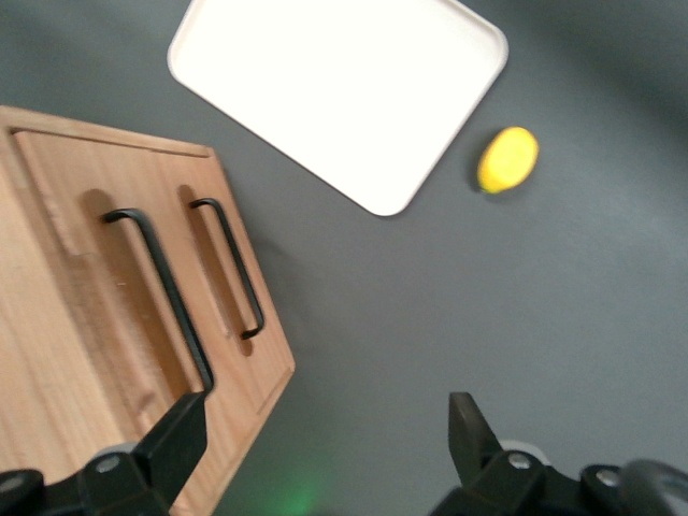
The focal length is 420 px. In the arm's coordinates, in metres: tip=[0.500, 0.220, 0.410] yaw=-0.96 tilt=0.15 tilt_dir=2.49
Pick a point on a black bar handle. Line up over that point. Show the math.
Black bar handle: at (137, 215)
Where the gripper would land: (386, 243)
Error right in the picture ≈ -0.174 m
Error up in the picture ≈ 0.061 m
Picture right, in the arm's axes = (cos(yaw), sin(yaw)) = (cos(-0.96), sin(-0.96)) = (0.574, -0.819)
Picture up, in the arm's axes = (-sin(yaw), cos(yaw)) = (0.819, 0.574)
Move = error right × picture right + error up × picture up = -0.174 × (0.574, -0.819) + 0.061 × (0.819, 0.574) = (-0.050, 0.178) m
Goal = tip + move = (0.500, 0.220) + (-0.050, 0.178) = (0.450, 0.398) m
Distance to move = √((-0.050)² + 0.178²) = 0.185 m
Already lined up (within 0.02 m)? 0.185 ≥ 0.02, so no
